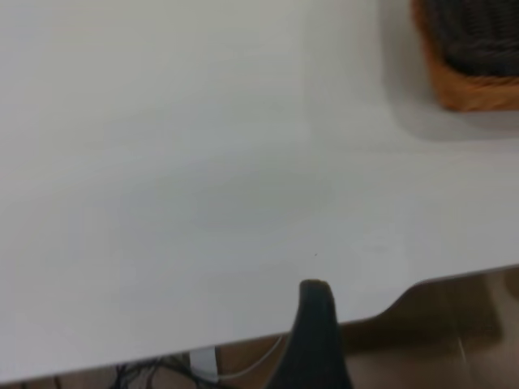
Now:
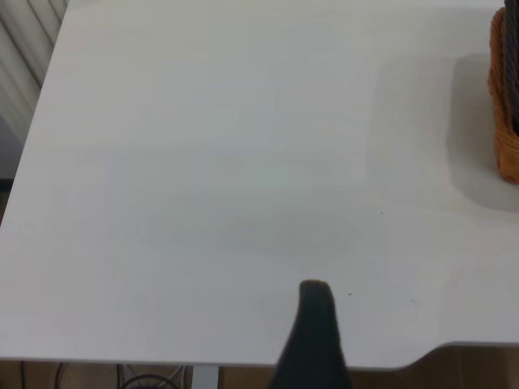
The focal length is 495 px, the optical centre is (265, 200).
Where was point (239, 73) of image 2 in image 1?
[159, 50]
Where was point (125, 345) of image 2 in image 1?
[104, 358]
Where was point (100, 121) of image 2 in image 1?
[23, 132]
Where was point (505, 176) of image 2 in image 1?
[446, 106]
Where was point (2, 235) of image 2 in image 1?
out of view
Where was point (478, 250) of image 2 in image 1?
[431, 185]
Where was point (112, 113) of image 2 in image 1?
[33, 120]
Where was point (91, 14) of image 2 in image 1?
out of view
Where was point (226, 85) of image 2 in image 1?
[148, 66]
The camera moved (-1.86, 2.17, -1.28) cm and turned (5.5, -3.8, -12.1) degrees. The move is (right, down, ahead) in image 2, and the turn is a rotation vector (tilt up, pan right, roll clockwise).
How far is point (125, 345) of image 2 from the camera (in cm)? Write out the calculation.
Same point in image 1: (104, 358)
Lens distortion: small
Without the rotation = (104, 358) rotated by (-5.5, 3.8, 12.1) degrees = (100, 373)
Disparity in y = 373 − 345 = 28 px
Pixels from centre = 373 − 200 = 173 px
Depth = (focal length × move down − pixels from centre × move ahead) / disparity = (495 × 2.17 − 173 × (-1.28)) / 28 = (1074.15 − (-221.44)) / 28 = 1295.59 / 28 = 46.3 cm
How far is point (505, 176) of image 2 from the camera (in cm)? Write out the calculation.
Same point in image 1: (446, 106)
Lens distortion: small
Without the rotation = (446, 106) rotated by (-5.5, 3.8, 12.1) degrees = (493, 196)
Disparity in y = 196 − 176 = 20 px
Pixels from centre = 196 − 200 = -4 px
Depth = (focal length × move down − pixels from centre × move ahead) / disparity = (495 × 2.17 − (-4) × (-1.28)) / 20 = (1074.15 − 5.12) / 20 = 1069.03 / 20 = 53.5 cm
